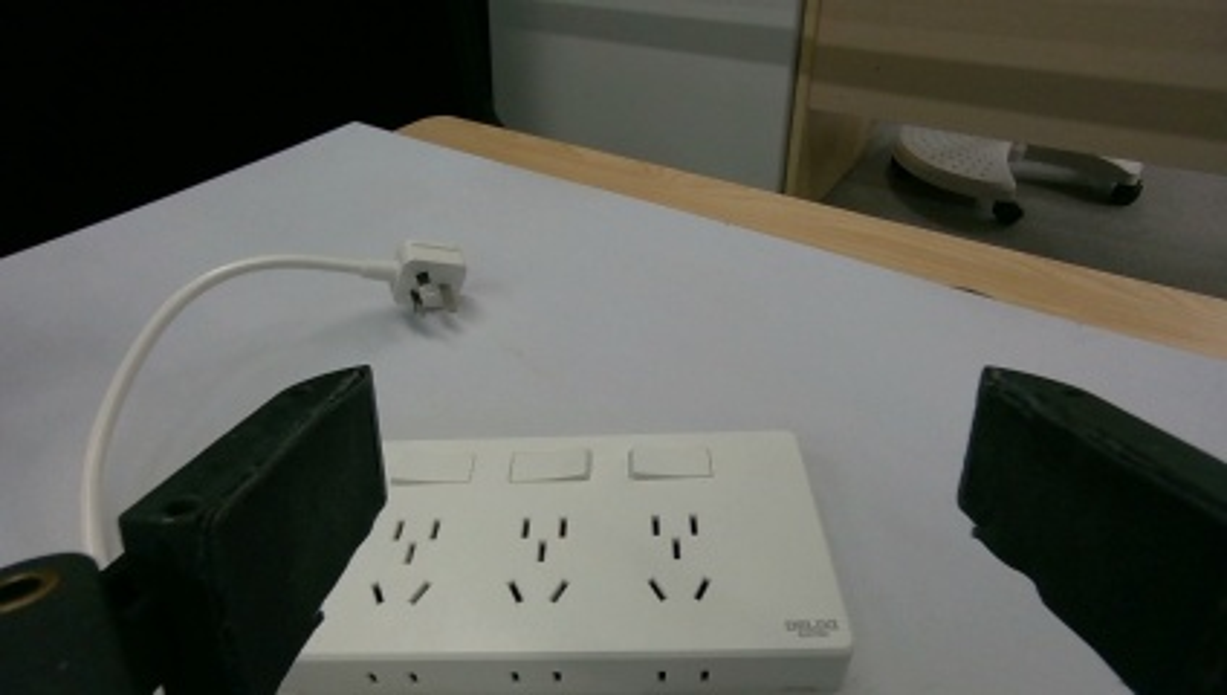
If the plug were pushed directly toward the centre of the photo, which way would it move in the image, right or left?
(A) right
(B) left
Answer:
A
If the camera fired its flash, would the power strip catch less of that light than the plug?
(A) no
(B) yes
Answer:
A
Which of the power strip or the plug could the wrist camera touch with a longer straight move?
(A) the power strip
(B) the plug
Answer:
B
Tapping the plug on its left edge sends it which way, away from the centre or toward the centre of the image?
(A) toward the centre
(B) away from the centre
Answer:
A
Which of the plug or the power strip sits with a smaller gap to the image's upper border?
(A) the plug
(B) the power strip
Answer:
A
